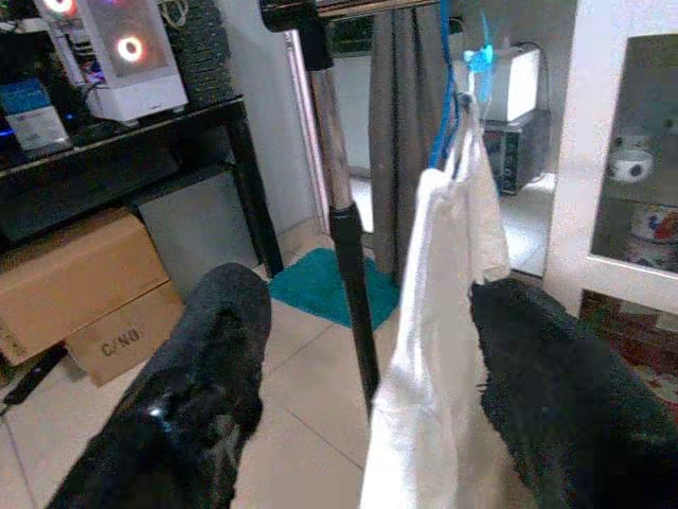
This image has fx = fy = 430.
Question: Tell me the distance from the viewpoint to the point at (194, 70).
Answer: 121.1 cm

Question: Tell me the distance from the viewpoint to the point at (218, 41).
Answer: 123.1 cm

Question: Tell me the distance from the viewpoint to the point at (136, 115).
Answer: 112.3 cm

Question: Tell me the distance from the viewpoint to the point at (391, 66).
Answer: 99.8 cm

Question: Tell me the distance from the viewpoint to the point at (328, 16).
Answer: 30.7 cm

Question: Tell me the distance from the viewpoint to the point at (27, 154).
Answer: 106.4 cm

